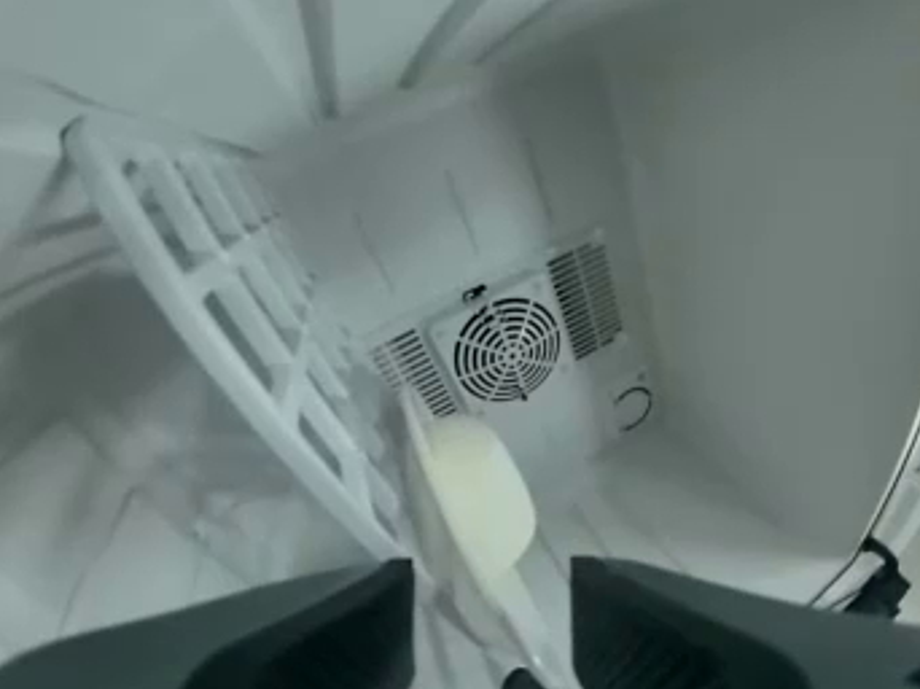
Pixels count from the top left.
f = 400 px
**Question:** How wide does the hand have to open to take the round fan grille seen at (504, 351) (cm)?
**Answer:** Probably around 7.6 cm.

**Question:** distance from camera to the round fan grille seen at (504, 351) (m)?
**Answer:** Approximately 0.282 m.

